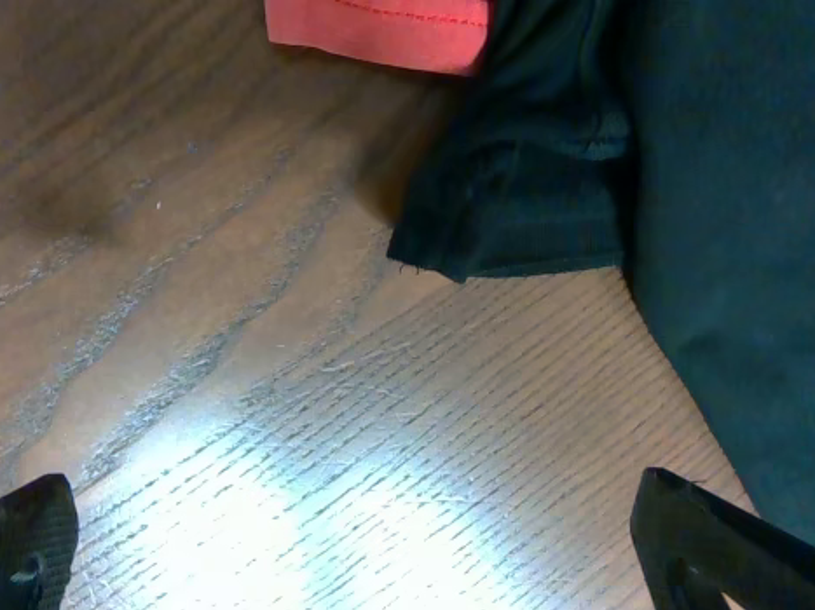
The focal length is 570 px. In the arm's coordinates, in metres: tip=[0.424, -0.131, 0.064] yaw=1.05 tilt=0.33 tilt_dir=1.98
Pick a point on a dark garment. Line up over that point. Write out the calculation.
Dark garment: pixel (763, 101)
Spot straight below the gripper: (299, 386)
Gap right in the image: about 0.117 m
Gap up in the image: about 0.081 m
Image right, in the arm's axes = (cos(yaw), sin(yaw)) = (cos(1.05), sin(1.05)) = (0.498, 0.867)
Image up, in the arm's axes = (-sin(yaw), cos(yaw)) = (-0.867, 0.498)
Move = gap right * image right + gap up * image up = 0.117 * (0.498, 0.867) + 0.081 * (-0.867, 0.498) = (-0.012, 0.142) m
New position = tip + move = (0.424, -0.131) + (-0.012, 0.142) = (0.412, 0.011) m
Length of the move = sqrt((-0.012)^2 + 0.142^2) = 0.143 m
Lined up already (within 0.02 m)? 0.143 >= 0.02, so no
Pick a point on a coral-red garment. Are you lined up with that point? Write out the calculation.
Coral-red garment: pixel (407, 33)
Spot straight below the gripper: (299, 386)
Gap right in the image: about 0.026 m
Gap up in the image: about 0.096 m
Image right, in the arm's axes = (cos(yaw), sin(yaw)) = (cos(1.05), sin(1.05)) = (0.498, 0.867)
Image up, in the arm's axes = (-sin(yaw), cos(yaw)) = (-0.867, 0.498)
Move = gap right * image right + gap up * image up = 0.026 * (0.498, 0.867) + 0.096 * (-0.867, 0.498) = (-0.070, 0.070) m
New position = tip + move = (0.424, -0.131) + (-0.070, 0.070) = (0.354, -0.061) m
Length of the move = sqrt((-0.070)^2 + 0.070^2) = 0.099 m
Lined up (within 0.02 m)? 0.099 >= 0.02, so no
